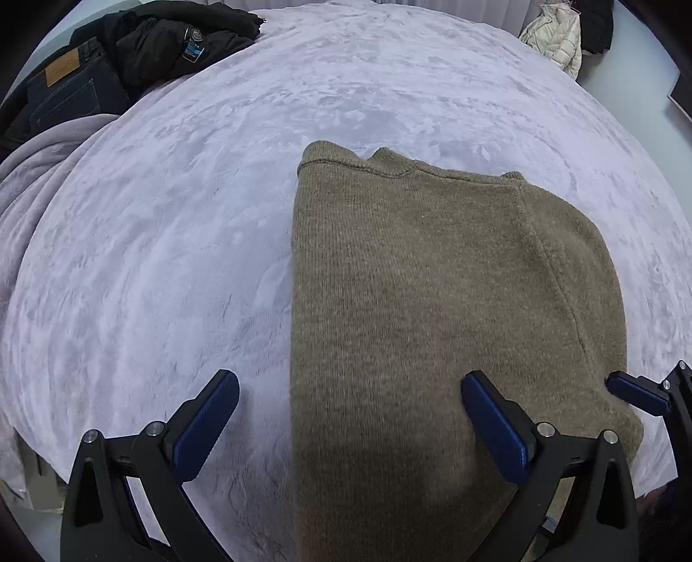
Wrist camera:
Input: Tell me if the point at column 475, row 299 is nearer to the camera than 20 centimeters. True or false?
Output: True
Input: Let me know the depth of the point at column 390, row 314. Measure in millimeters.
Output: 108 millimeters
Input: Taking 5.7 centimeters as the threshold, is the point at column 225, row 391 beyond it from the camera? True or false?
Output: True
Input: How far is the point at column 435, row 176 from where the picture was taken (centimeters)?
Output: 16.6 centimeters
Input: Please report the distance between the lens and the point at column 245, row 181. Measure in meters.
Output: 0.195 meters
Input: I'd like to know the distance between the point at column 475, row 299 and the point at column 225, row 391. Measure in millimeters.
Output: 117 millimeters
